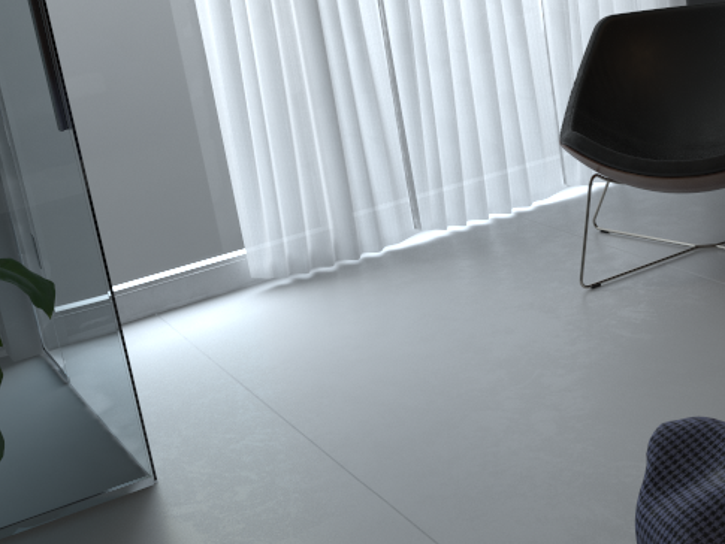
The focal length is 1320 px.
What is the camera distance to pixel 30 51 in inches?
108

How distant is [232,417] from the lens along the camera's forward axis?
3.35 m

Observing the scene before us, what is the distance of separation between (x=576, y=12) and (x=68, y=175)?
7.66ft

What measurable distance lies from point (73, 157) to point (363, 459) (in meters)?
0.92

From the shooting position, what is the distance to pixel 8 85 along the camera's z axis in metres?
2.74

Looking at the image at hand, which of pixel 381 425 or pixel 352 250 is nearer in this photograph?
pixel 381 425

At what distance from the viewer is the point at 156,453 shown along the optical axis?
3.22 meters

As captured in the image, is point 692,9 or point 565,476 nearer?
point 565,476

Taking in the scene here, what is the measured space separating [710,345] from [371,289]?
122 centimetres

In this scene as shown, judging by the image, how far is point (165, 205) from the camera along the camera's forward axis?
4250 millimetres

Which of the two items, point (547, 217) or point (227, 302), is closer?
point (227, 302)

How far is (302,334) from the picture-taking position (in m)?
3.85

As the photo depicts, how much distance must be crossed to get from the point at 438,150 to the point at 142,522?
1.98m

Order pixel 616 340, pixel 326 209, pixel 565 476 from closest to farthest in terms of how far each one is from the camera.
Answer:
1. pixel 565 476
2. pixel 616 340
3. pixel 326 209

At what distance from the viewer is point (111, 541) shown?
2.83m

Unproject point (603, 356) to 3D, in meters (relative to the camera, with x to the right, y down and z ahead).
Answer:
(0.61, 0.21, 3.31)

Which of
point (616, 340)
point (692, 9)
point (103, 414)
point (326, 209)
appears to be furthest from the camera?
point (326, 209)

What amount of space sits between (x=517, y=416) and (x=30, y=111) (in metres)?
1.28

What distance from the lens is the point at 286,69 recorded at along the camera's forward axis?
4.21 metres

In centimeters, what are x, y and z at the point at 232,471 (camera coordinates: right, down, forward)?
(-30, 45, 305)

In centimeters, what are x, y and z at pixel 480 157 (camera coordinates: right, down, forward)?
(41, -39, 453)

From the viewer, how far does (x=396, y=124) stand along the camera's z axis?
14.4ft

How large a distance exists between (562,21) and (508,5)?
0.21 metres
